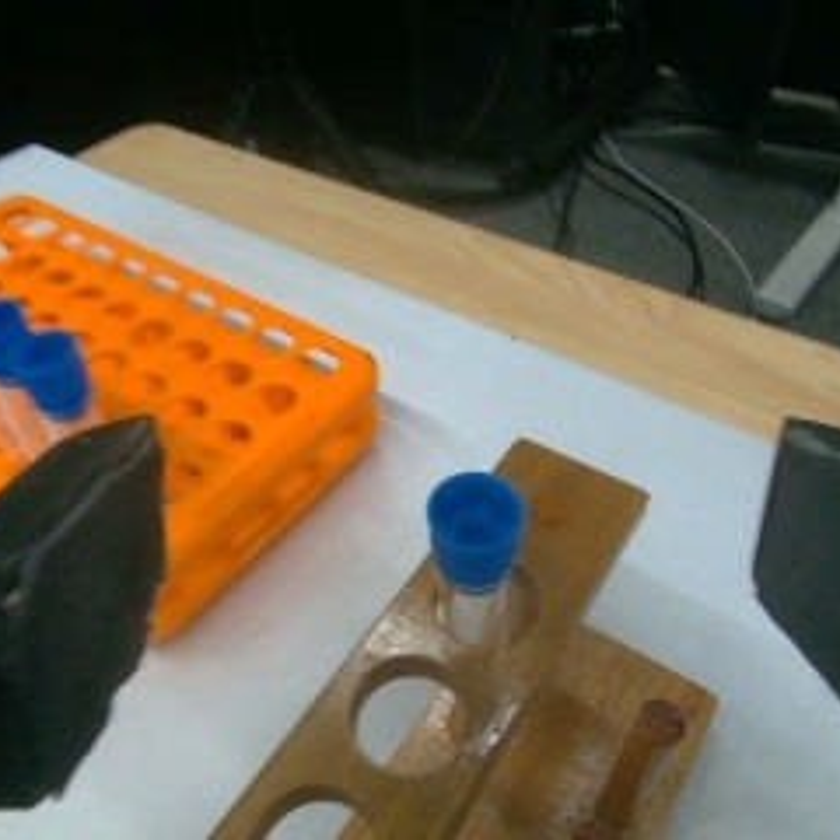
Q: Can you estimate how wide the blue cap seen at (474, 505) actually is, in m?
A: 0.015
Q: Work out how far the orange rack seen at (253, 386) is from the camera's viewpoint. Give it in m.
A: 0.269
